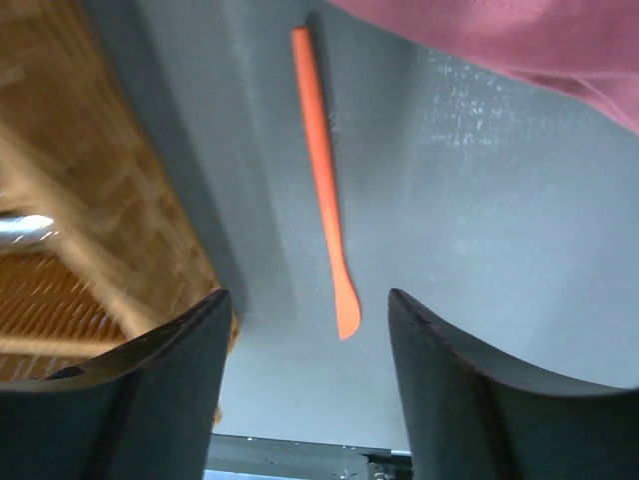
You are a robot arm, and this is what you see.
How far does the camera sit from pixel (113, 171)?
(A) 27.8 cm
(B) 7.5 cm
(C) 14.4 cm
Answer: C
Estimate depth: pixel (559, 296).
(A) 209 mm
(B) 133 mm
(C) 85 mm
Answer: A
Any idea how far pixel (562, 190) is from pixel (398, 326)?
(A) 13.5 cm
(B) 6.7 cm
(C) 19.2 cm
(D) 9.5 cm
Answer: D
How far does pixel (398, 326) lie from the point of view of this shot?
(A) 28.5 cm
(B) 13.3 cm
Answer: B
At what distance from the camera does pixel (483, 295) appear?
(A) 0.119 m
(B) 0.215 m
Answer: B
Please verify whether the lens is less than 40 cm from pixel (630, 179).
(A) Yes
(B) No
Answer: A
